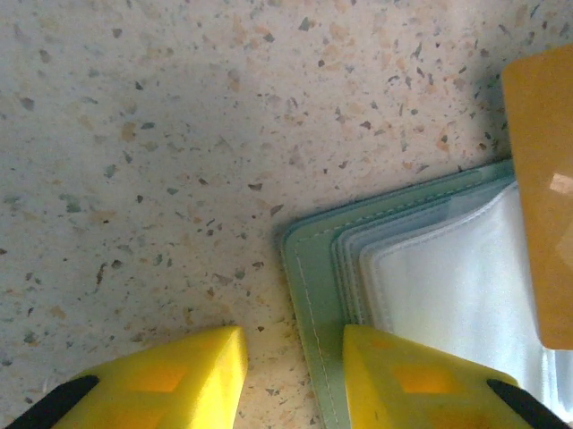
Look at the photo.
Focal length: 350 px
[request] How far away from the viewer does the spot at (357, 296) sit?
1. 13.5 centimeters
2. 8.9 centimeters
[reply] 2
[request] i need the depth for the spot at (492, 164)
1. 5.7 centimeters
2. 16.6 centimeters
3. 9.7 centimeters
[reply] 3
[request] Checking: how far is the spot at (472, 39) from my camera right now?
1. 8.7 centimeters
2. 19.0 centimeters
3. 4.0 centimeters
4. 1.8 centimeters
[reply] 1
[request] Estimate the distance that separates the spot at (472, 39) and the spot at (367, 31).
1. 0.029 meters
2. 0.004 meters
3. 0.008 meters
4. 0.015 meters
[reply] 1
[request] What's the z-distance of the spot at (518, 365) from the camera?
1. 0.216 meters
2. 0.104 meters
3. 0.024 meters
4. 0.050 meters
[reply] 2
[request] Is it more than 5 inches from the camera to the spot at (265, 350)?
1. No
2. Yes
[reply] 1
